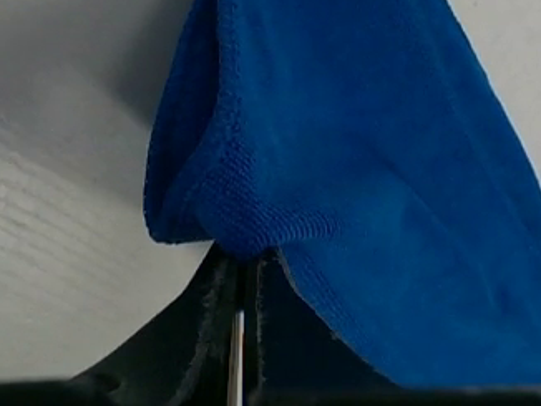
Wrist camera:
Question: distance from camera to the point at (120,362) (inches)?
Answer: 3.2 in

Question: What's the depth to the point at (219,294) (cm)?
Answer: 10.7 cm

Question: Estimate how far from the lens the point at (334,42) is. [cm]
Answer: 20.4 cm

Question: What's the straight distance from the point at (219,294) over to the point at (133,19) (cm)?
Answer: 9.7 cm

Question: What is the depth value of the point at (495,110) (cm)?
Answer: 26.1 cm

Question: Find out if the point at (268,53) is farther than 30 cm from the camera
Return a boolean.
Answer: false

